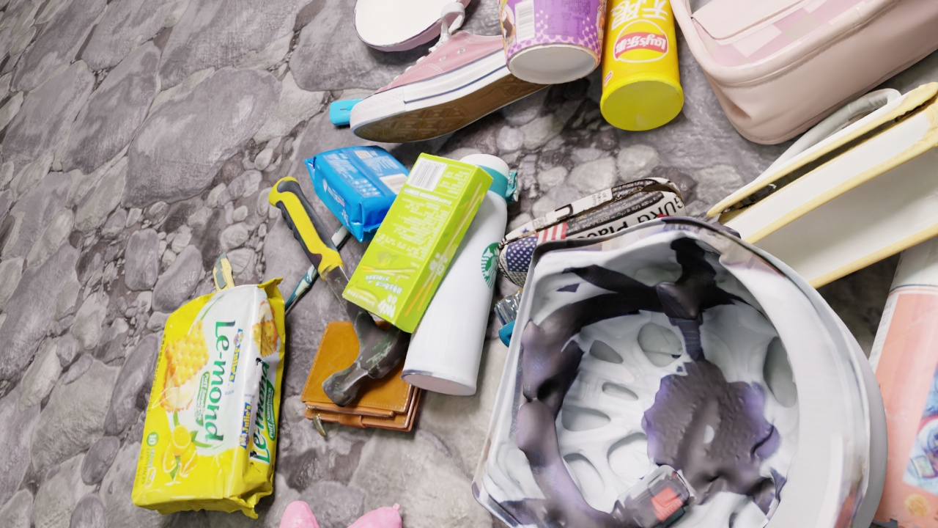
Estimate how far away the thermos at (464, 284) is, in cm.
62.2
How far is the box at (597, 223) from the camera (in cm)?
57.3
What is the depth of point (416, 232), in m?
0.593
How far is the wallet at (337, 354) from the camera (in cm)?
64.9
